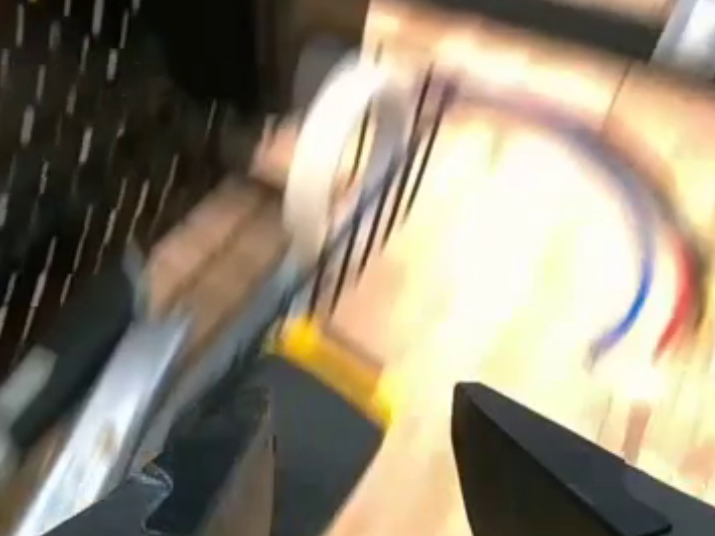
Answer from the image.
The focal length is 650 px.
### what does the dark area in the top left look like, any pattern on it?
It's covered in short, light streaks, blurred by motion.

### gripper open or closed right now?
Open.

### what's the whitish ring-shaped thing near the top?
It looks like a roll of tape, though it's blurry.

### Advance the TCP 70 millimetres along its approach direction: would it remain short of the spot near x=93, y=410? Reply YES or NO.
YES

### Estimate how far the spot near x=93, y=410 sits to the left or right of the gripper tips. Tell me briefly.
Roughly 99 millimetres to the left for the spot near x=93, y=410.

